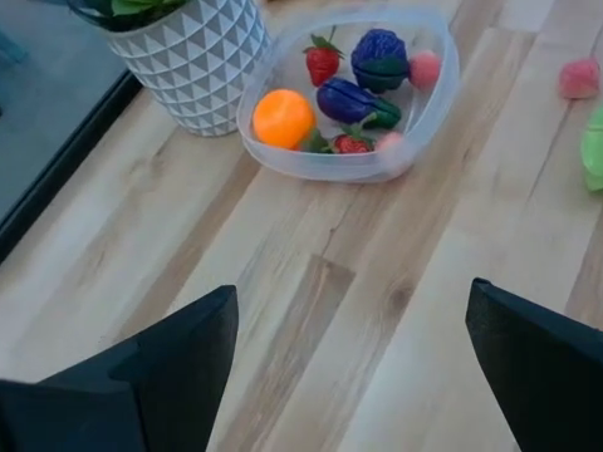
between the surface at (451, 313) and the surface at (15, 69) which is further from camera
Tell me briefly. Answer: It's the surface at (15, 69).
between the surface at (513, 425) and the surface at (437, 334) which is further from camera
Tell me briefly. Answer: It's the surface at (437, 334).
between the surface at (11, 289) and the surface at (362, 104) which is further from camera
Tell me briefly. Answer: It's the surface at (11, 289).
Depth reading at the surface at (490, 170)? [centimeters] Tell me briefly. Answer: Depth: 30.4 centimetres.
